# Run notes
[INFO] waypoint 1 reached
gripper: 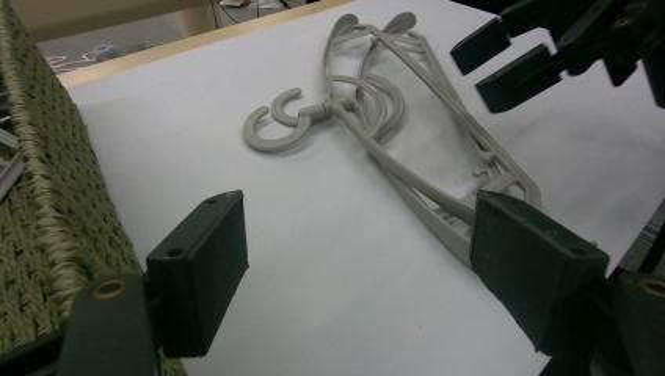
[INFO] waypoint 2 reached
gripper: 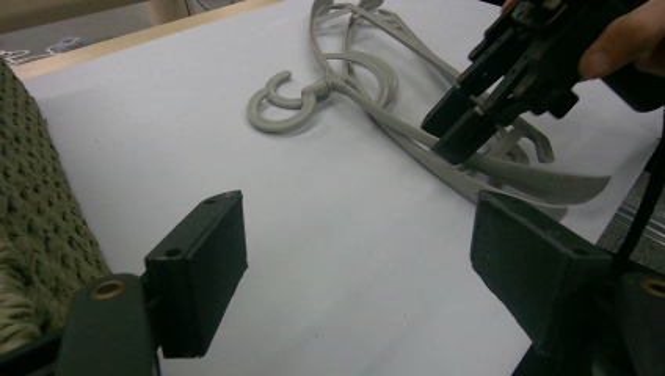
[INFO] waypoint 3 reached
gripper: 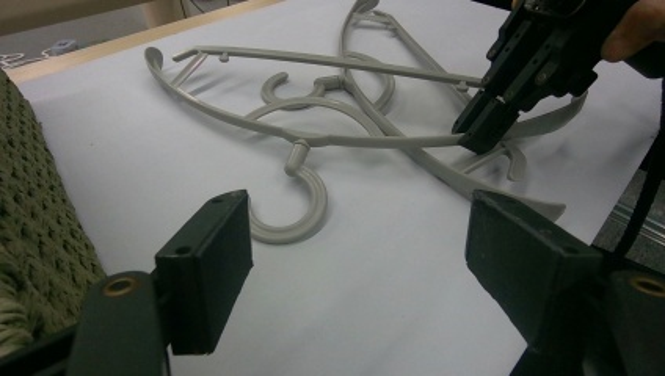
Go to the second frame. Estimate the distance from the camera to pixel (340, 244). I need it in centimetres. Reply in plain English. Pixel (340, 244) lies at roughly 22.4 cm from the camera.
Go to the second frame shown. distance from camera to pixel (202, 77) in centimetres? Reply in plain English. The depth at pixel (202, 77) is 36.0 cm.
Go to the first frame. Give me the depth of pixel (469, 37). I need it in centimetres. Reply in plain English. The camera sees pixel (469, 37) at a depth of 25.9 cm.
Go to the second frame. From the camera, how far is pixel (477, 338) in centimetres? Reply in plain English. Along the camera's viewing axis, pixel (477, 338) is 18.7 cm out.
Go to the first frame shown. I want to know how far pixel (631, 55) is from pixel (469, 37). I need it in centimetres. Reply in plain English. Between pixel (631, 55) and pixel (469, 37), the distance is 10.6 cm.
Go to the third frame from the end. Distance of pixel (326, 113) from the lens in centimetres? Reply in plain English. The camera is separated from pixel (326, 113) by 34.1 cm.
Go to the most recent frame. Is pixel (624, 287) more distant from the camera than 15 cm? No.
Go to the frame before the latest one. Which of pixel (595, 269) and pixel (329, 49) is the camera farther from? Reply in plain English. Of pixel (595, 269) and pixel (329, 49), the one farther from the camera is pixel (329, 49).
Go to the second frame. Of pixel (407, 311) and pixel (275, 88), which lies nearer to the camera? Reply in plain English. Of pixel (275, 88) and pixel (407, 311), the one nearer the lens is pixel (407, 311).
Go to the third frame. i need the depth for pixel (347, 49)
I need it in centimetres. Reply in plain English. Measured from the camera, pixel (347, 49) is 41.7 cm away.
